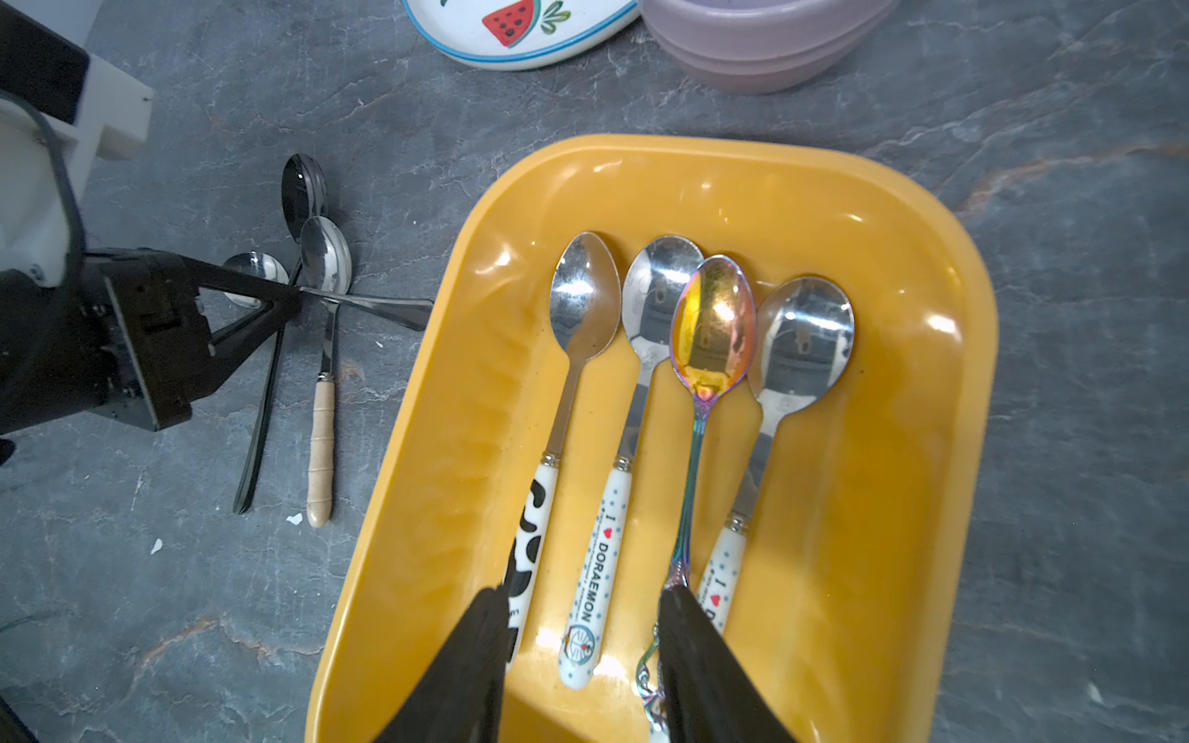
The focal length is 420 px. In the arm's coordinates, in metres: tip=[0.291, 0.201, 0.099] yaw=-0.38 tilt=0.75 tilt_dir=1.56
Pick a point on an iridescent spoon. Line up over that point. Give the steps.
Iridescent spoon: at (716, 308)
Where the gripper would land: (648, 547)
Gap right in the picture ~ 0.033 m
Gap up in the picture ~ 0.088 m
Picture right, in the arm's axes = (cos(yaw), sin(yaw)) = (cos(-0.38), sin(-0.38)) = (0.929, -0.371)
Picture up, in the arm's axes = (-sin(yaw), cos(yaw)) = (0.371, 0.929)
Move = gap right * picture right + gap up * picture up = 0.033 * (0.929, -0.371) + 0.088 * (0.371, 0.929) = (0.063, 0.070) m
Goal = tip + move = (0.291, 0.201) + (0.063, 0.070) = (0.354, 0.271) m
Distance to move = sqrt(0.063**2 + 0.070**2) = 0.094 m
Lined up already (within 0.02 m)? 0.094 >= 0.02, so no
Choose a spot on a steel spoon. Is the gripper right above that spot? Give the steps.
Steel spoon: at (662, 269)
Where the gripper would land: (648, 547)
Gap right in the picture ~ 0.012 m
Gap up in the picture ~ 0.107 m
Picture right, in the arm's axes = (cos(yaw), sin(yaw)) = (cos(-0.38), sin(-0.38)) = (0.929, -0.371)
Picture up, in the arm's axes = (-sin(yaw), cos(yaw)) = (0.371, 0.929)
Move = gap right * picture right + gap up * picture up = 0.012 * (0.929, -0.371) + 0.107 * (0.371, 0.929) = (0.051, 0.095) m
Goal = tip + move = (0.291, 0.201) + (0.051, 0.095) = (0.342, 0.296) m
Distance to move = sqrt(0.051**2 + 0.095**2) = 0.108 m
Lined up (within 0.02 m)? 0.108 >= 0.02, so no
